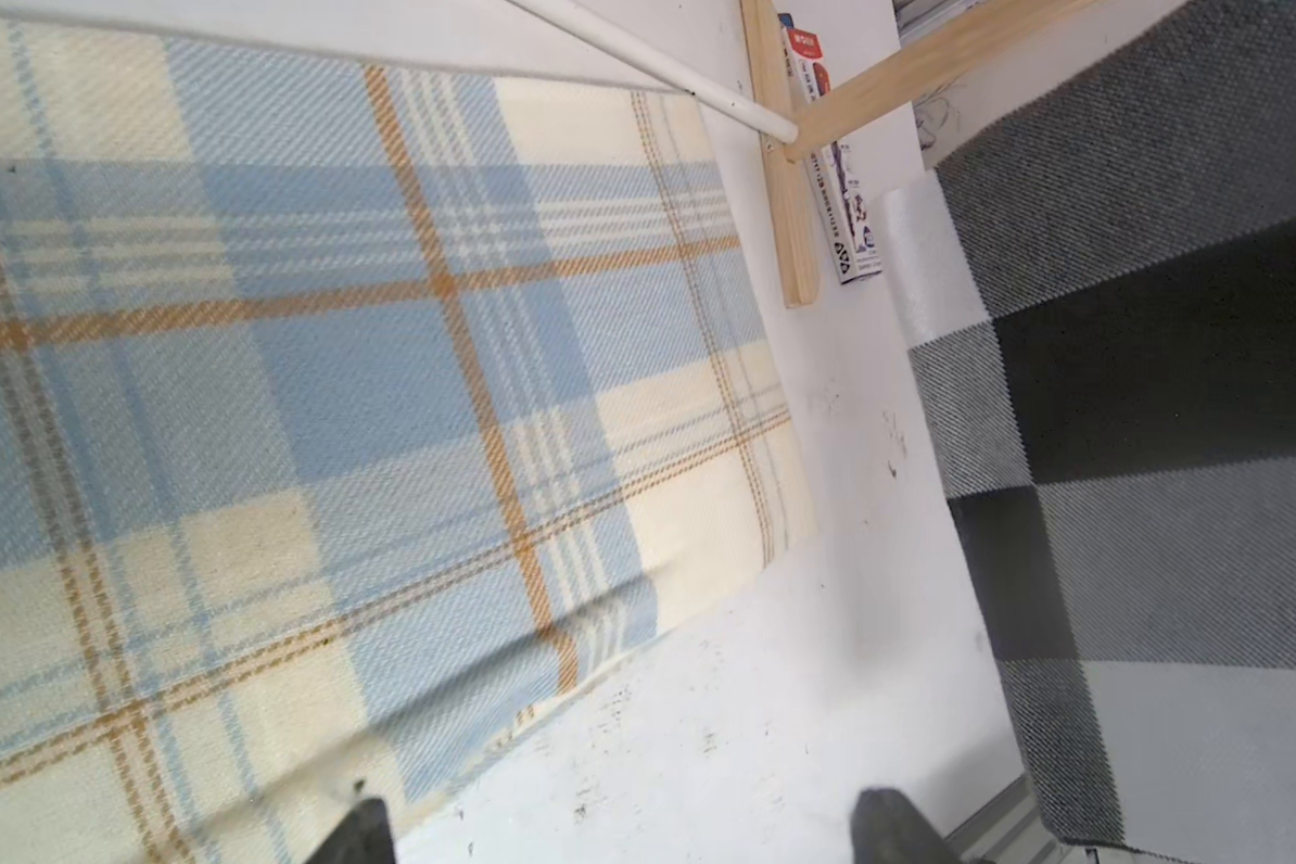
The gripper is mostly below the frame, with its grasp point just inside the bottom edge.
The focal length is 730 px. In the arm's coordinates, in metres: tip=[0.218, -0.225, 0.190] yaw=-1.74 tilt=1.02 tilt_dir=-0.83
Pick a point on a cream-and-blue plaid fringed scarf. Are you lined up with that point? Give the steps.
Cream-and-blue plaid fringed scarf: at (195, 405)
Spot straight below the gripper: (225, 717)
Error right in the picture: about -0.021 m
Error up in the picture: about 0.081 m
Picture right, in the arm's axes = (cos(yaw), sin(yaw)) = (cos(-1.74), sin(-1.74)) = (-0.168, -0.986)
Picture up, in the arm's axes = (-sin(yaw), cos(yaw)) = (0.986, -0.168)
Move = error right * picture right + error up * picture up = -0.021 * (-0.168, -0.986) + 0.081 * (0.986, -0.168) = (0.083, 0.007) m
New position = tip + move = (0.218, -0.225) + (0.083, 0.007) = (0.301, -0.218) m
Length of the move = sqrt(0.083^2 + 0.007^2) = 0.083 m
Lined up (within 0.02 m)? 0.083 >= 0.02, so no
